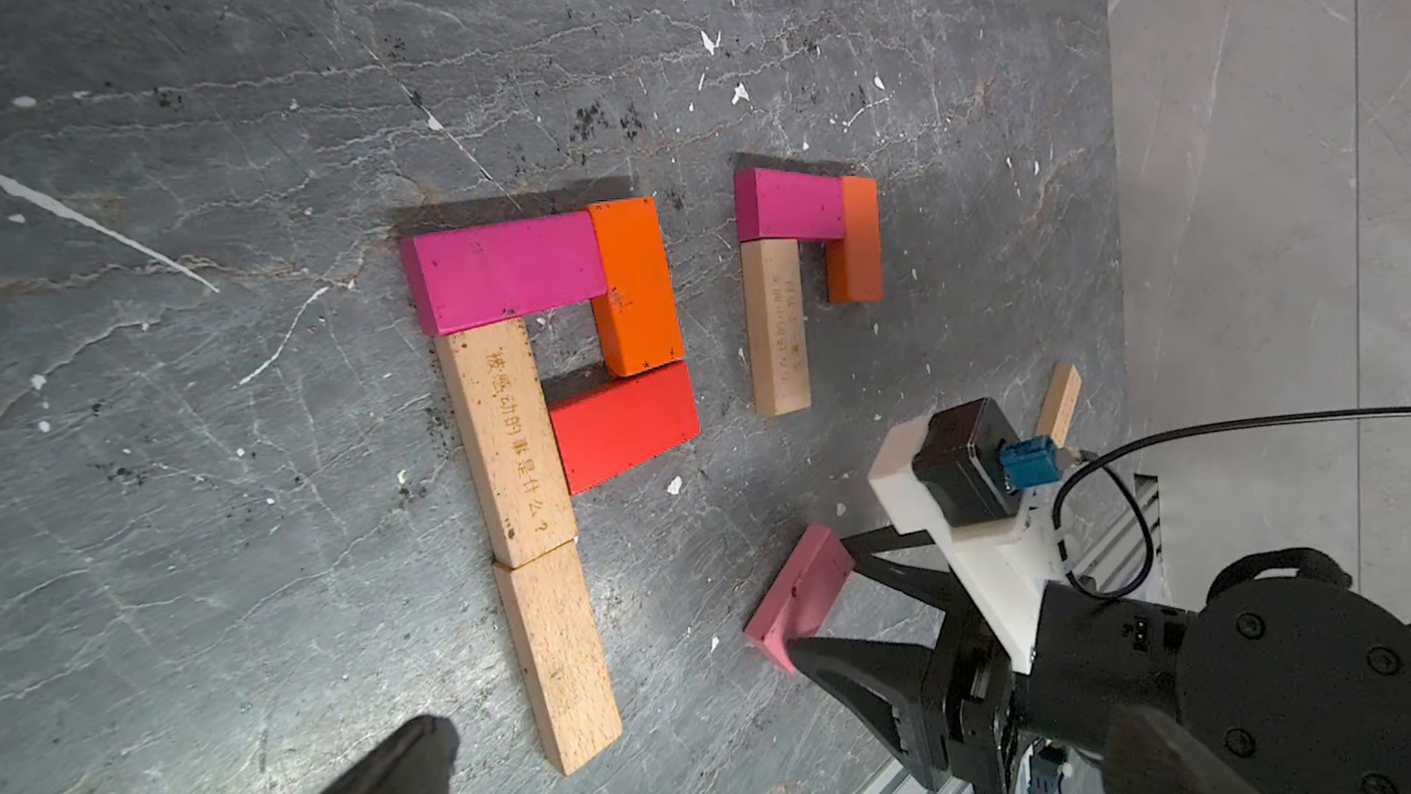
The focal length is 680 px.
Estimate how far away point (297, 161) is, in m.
0.187
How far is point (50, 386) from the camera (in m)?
0.155
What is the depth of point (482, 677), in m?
0.225
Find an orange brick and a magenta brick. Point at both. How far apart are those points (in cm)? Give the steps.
Orange brick: pixel (636, 316), depth ~ 24.8 cm
Magenta brick: pixel (508, 269), depth ~ 21.5 cm
Offset across the image ~ 3.5 cm
Depth offset = 24.8 - 21.5 = 3.3 cm
Total distance = sqrt(offset across the image**2 + depth offset**2) = sqrt(3.5**2 + 3.3**2) = 4.8 cm
